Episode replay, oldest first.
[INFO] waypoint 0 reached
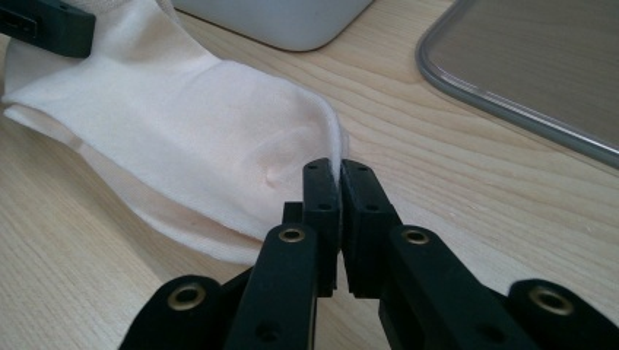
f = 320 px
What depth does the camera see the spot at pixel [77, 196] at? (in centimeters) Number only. 16.2
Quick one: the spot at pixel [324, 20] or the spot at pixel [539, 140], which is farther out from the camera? spot at pixel [324, 20]
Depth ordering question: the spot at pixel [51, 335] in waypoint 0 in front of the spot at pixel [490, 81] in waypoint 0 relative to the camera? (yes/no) yes
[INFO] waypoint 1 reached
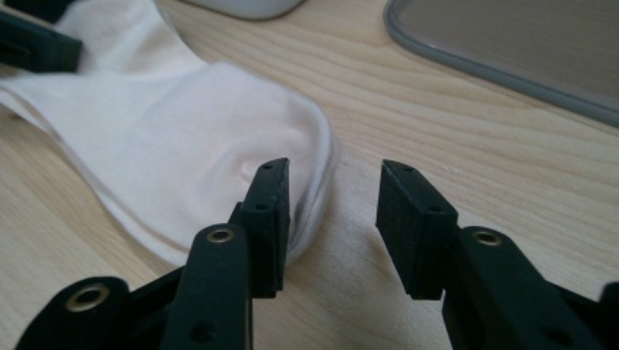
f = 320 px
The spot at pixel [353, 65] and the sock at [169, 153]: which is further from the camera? spot at pixel [353, 65]
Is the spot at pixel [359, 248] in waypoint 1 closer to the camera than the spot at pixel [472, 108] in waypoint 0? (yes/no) yes
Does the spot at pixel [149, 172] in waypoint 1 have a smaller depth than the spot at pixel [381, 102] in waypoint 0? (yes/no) yes
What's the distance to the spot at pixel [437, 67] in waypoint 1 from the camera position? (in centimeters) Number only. 16.3
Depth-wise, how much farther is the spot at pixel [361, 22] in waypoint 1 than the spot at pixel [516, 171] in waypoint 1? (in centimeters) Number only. 6.2
